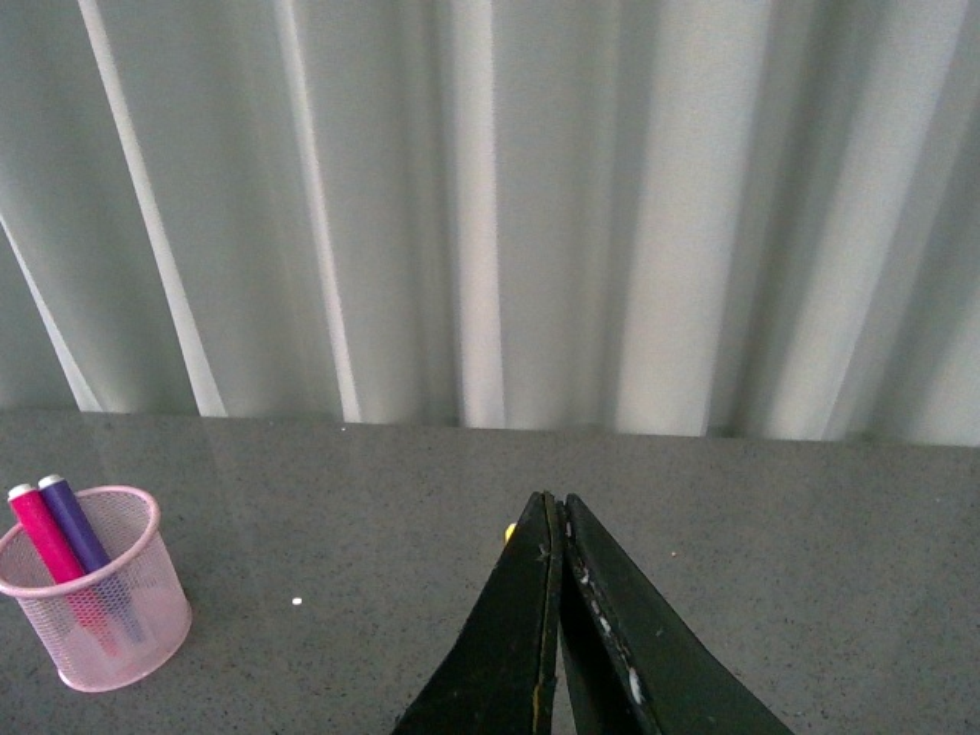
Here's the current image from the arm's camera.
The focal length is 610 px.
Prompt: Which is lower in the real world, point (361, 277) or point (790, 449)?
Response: point (790, 449)

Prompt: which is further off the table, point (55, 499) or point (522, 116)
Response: point (522, 116)

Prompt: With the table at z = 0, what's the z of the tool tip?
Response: roughly 291 mm

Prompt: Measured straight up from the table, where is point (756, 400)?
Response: roughly 27 mm

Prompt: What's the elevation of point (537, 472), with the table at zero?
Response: roughly 0 mm

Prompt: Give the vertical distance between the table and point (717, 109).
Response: roughly 312 mm

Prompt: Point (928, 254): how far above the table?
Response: roughly 185 mm

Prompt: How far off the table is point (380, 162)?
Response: roughly 268 mm

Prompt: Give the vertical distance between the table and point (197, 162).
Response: roughly 270 mm

